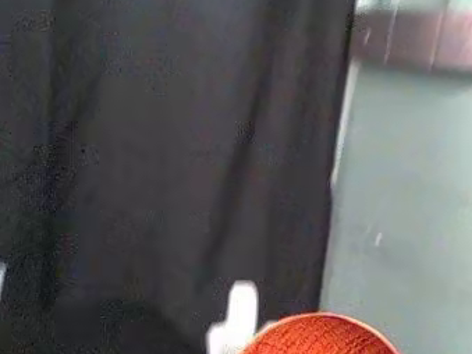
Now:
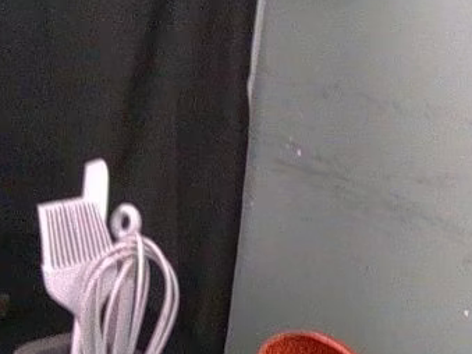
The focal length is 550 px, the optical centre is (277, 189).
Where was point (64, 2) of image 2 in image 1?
[181, 102]
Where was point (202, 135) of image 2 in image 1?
[289, 217]
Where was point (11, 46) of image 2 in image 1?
[135, 139]
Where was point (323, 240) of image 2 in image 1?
[399, 321]
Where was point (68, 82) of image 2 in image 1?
[178, 169]
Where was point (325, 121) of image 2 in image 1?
[404, 211]
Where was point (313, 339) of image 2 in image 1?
moved
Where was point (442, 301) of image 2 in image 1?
out of view
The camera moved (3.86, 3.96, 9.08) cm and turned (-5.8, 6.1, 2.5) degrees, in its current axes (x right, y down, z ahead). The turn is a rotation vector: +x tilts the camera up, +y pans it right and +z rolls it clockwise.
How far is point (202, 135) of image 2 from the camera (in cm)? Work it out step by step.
Match in image 1: (289, 217)
Lens distortion: small
With the camera's turn undone = (289, 217) rotated by (5.8, -6.1, -2.5) degrees = (230, 162)
Parallax in x = 230 − 202 = 28 px
Pixels from centre = 230 − 277 = -47 px
Depth = (focal length × move right − pixels from centre × move ahead) / parallax = (550 × 3.86 − (-47) × 9.08) / 28 = (2123 − (-426.76)) / 28 = 2549.76 / 28 = 91.1 cm
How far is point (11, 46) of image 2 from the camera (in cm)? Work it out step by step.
Match in image 1: (135, 139)
Lens distortion: small
With the camera's turn undone = (135, 139) rotated by (5.8, -6.1, -2.5) degrees = (65, 87)
Parallax in x = 65 − 11 = 54 px
Pixels from centre = 65 − 277 = -212 px
Depth = (focal length × move right − pixels from centre × move ahead) / parallax = (550 × 3.86 − (-212) × 9.08) / 54 = (2123 − (-1924.96)) / 54 = 4047.96 / 54 = 75.0 cm
